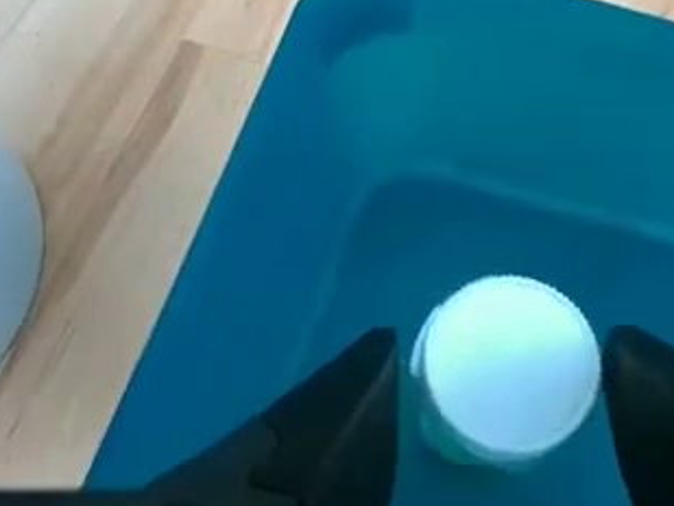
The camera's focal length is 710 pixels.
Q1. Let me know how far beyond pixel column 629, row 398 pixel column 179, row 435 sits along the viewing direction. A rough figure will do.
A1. 2 centimeters

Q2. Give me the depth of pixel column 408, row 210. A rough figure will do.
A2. 18 centimeters

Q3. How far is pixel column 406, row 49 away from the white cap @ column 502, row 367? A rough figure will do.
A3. 7 centimeters

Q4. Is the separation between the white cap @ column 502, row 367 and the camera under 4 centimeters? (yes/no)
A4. no

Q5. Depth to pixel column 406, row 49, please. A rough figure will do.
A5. 14 centimeters

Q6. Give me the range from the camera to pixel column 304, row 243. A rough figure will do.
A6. 15 centimeters

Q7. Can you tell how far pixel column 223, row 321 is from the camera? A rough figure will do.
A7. 12 centimeters

